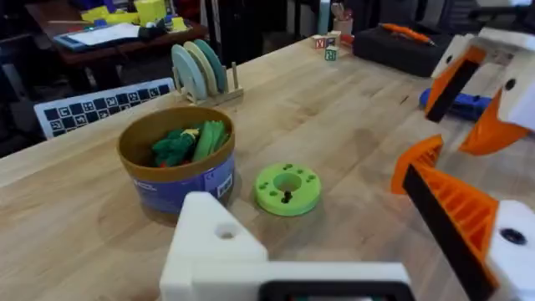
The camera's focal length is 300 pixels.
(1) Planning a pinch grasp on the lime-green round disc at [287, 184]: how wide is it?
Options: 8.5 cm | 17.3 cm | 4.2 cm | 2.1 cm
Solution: 8.5 cm
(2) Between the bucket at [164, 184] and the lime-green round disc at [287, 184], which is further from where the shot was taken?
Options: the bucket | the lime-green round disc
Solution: the lime-green round disc
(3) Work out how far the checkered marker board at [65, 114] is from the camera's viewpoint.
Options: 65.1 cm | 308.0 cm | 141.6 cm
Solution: 141.6 cm
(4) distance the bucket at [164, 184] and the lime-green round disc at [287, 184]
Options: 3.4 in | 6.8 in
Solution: 6.8 in
